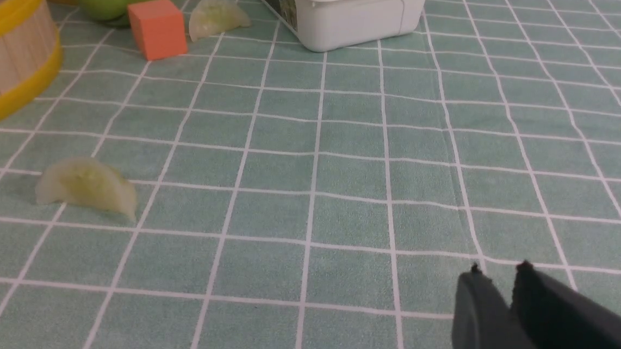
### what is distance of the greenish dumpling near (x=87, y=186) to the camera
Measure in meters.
0.285 meters

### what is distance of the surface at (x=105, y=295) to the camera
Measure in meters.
0.252 meters

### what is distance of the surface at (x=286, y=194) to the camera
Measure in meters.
0.312 meters

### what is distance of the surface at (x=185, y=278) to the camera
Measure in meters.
0.262 meters

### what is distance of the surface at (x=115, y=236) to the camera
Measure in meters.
0.280 meters

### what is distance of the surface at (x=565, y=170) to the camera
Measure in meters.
0.343 meters

